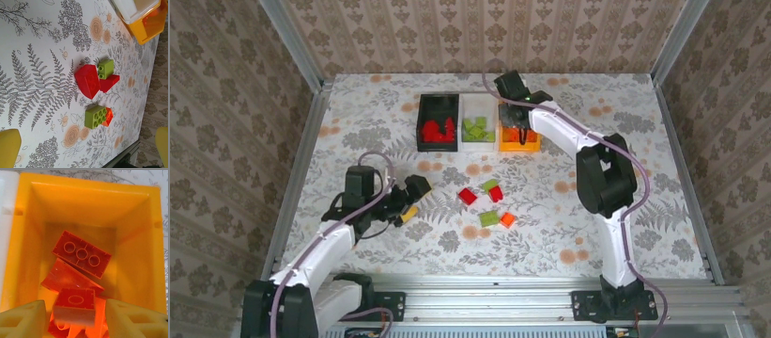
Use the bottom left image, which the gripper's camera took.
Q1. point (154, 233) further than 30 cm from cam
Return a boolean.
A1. False

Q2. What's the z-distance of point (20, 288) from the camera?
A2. ~10.3 cm

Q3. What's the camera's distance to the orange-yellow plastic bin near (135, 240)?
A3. ~13.6 cm

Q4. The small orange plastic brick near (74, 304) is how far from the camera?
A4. ~10.6 cm

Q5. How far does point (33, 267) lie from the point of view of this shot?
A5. ~13.5 cm

